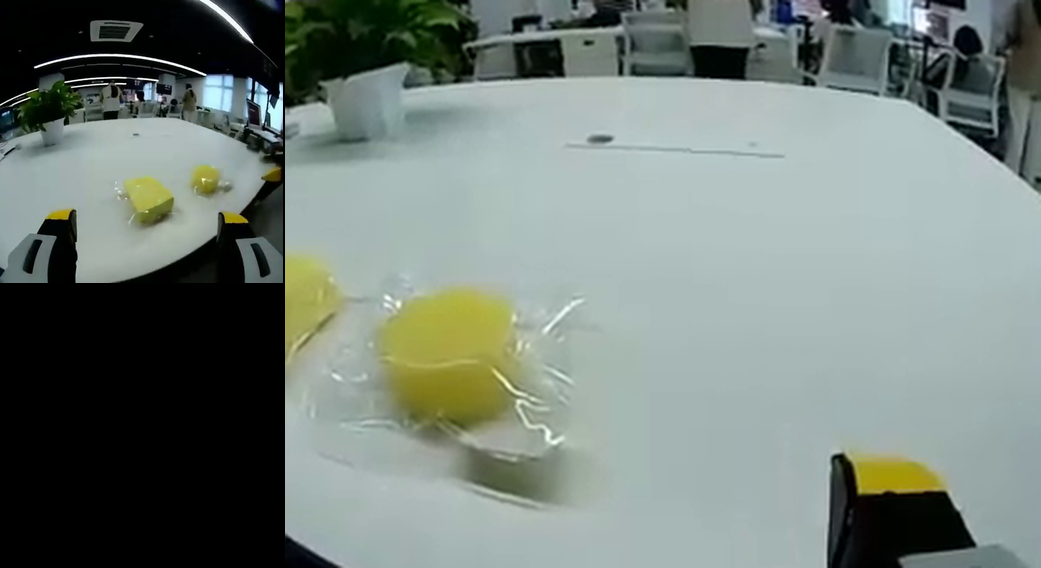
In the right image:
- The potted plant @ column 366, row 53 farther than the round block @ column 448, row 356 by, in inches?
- Something like 15.3 in.
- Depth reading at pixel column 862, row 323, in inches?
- 12.0 in, roughly.
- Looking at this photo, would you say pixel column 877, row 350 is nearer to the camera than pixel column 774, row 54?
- Yep.
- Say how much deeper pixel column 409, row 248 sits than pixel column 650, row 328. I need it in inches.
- That's about 2.9 in.
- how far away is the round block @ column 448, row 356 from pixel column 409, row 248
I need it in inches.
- Just about 8.3 in.
